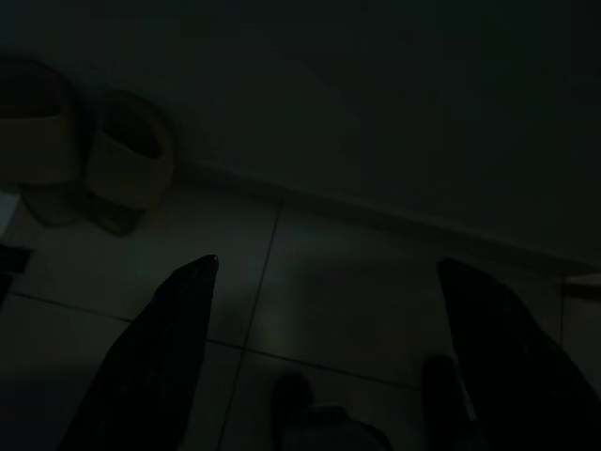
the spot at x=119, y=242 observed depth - 0.628 m.
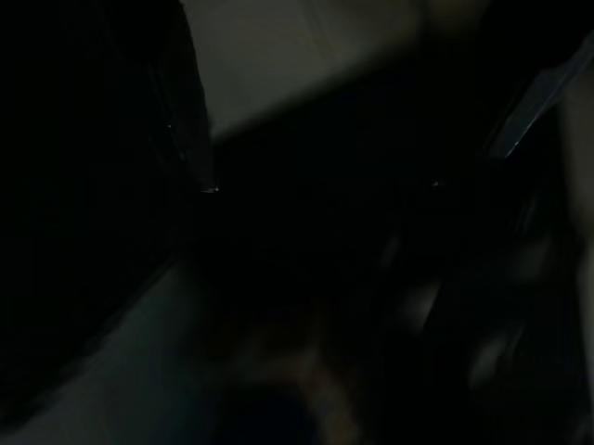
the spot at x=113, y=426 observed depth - 0.797 m.
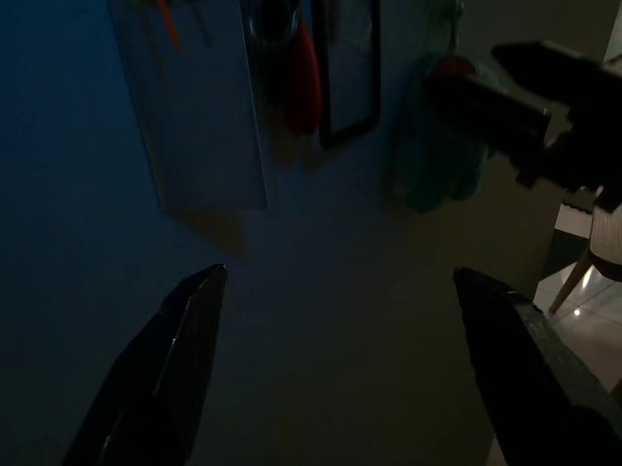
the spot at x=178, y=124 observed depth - 0.145 m.
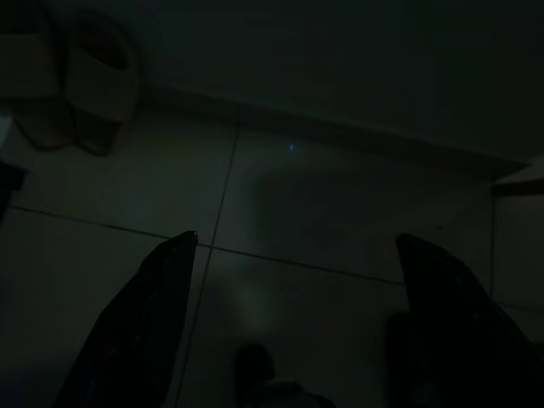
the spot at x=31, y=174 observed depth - 0.640 m.
